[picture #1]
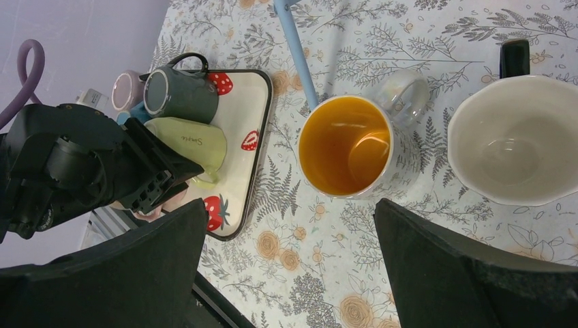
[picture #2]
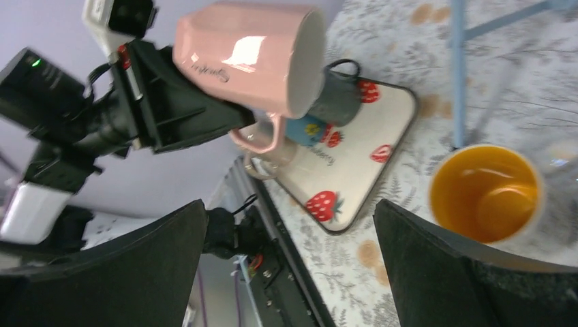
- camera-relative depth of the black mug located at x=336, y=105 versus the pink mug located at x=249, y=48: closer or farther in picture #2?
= farther
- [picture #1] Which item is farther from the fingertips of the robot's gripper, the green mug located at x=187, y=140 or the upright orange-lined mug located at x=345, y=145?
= green mug
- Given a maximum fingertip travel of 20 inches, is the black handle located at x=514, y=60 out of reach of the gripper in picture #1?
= No
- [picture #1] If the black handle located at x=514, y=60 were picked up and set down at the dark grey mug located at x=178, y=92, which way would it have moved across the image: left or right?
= left
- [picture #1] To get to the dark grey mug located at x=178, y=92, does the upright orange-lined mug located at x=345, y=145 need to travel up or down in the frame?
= up
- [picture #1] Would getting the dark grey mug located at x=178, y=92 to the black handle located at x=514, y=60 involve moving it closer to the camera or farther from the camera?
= closer
